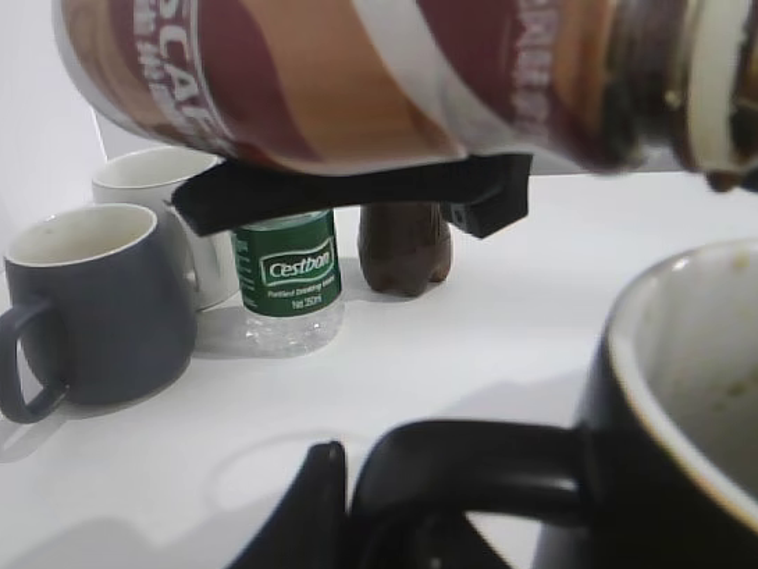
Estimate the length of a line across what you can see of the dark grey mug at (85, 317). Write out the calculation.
Actual span ≈ 11.1 cm
Endpoints: (63, 214), (105, 404)
Span in the image = √((105 - 63)² + (404 - 214)²) = 195 px
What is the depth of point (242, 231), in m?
0.354
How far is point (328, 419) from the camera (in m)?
0.338
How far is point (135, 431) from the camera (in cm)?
34.2
